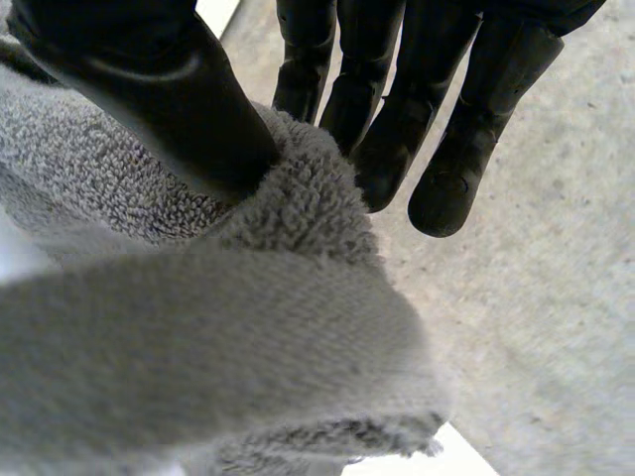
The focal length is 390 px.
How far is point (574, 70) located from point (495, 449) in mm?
595

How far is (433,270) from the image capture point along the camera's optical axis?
67.3 cm

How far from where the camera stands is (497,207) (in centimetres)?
62.3

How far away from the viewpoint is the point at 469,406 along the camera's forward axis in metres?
0.64

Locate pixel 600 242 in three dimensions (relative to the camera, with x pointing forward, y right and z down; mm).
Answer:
(554, 410, 11)

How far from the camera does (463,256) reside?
2.125 feet

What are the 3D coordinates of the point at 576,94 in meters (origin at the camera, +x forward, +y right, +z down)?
(0.572, 0.389, -0.207)

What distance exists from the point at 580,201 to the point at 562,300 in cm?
14.9

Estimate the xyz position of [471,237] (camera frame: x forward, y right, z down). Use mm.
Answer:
(642, 259, 5)

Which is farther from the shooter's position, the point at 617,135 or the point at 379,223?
the point at 379,223

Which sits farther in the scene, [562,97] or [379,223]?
[379,223]

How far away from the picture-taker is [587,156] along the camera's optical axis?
56.4 cm

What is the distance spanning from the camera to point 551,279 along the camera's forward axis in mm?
584

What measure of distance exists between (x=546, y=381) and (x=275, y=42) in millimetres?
820

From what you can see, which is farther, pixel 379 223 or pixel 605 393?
pixel 379 223

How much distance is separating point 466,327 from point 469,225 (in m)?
0.17

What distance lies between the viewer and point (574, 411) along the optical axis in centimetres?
56.5

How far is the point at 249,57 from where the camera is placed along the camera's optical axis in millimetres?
888

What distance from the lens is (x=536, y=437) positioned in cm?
58.8

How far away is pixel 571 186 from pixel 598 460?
0.39m

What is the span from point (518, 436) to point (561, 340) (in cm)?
16.6
